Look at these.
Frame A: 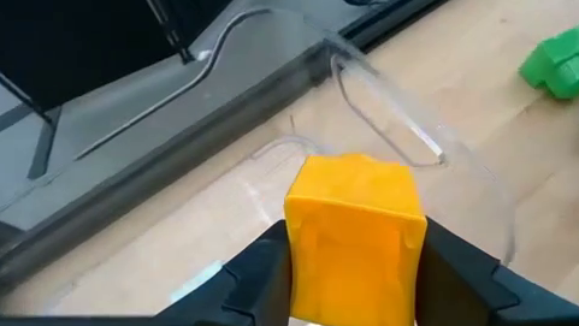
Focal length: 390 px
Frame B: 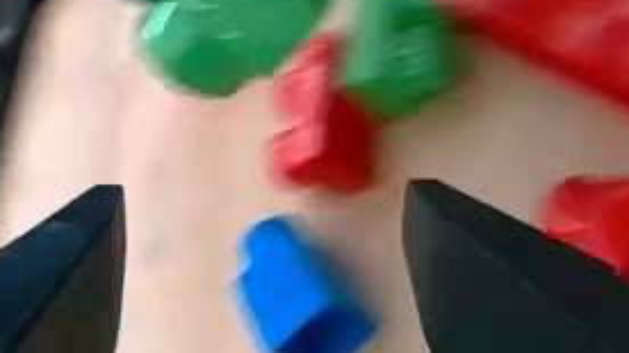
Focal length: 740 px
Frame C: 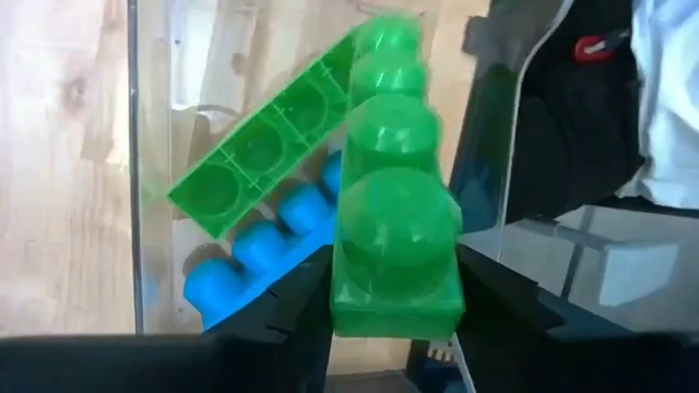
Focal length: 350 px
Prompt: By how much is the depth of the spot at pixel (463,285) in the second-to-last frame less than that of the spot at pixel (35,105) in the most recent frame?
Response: 7.3 cm

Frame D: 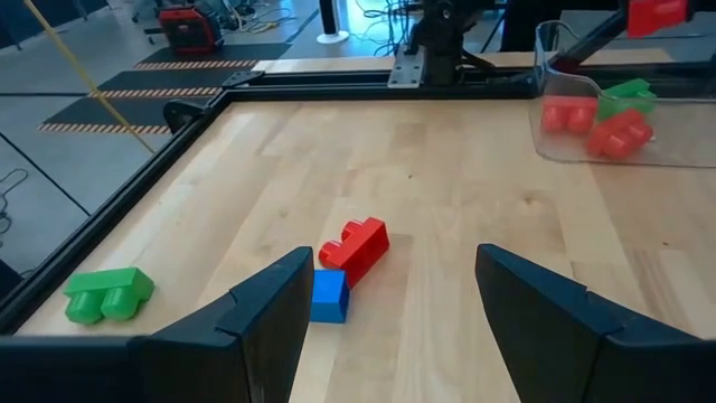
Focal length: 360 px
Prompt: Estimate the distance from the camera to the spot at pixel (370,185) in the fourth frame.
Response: About 43.2 cm

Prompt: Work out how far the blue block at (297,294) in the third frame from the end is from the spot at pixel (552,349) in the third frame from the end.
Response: About 20.3 cm

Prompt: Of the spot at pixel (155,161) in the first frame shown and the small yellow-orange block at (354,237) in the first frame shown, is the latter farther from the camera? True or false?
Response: False

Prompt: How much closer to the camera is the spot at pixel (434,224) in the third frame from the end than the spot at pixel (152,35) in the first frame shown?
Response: 127.0 cm

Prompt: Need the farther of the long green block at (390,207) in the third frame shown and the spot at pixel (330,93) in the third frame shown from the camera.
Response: The spot at pixel (330,93) in the third frame shown

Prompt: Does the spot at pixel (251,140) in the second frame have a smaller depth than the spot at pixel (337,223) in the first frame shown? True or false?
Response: False

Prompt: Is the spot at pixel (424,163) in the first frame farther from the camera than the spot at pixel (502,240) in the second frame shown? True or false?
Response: True

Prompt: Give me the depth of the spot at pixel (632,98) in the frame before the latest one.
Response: About 57.0 cm

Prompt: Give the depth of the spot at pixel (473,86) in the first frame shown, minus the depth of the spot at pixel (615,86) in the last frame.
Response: -17.8 cm

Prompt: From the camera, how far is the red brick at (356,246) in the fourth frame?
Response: About 32.0 cm

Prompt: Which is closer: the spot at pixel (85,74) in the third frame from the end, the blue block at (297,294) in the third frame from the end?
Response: The blue block at (297,294) in the third frame from the end

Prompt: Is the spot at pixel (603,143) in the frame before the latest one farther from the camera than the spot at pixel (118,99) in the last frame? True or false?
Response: False

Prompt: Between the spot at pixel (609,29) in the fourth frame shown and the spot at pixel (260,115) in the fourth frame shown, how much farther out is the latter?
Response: About 12.9 cm

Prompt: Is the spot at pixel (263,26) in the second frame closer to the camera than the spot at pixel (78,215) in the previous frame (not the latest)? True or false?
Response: True

